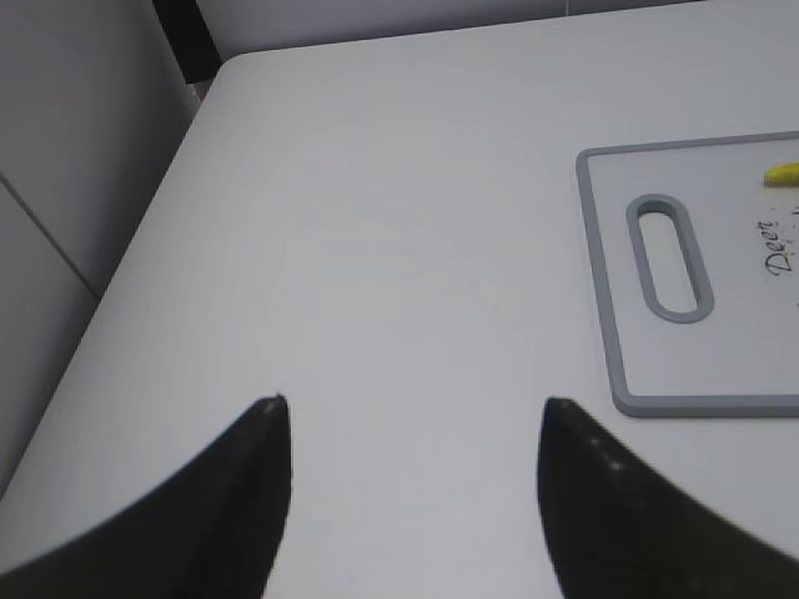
The board at (599, 250) lies ahead of the gripper tips, along the gripper axis, by 30.8 centimeters.
With respect to the fingers, the board at (599, 250) is located on the right.
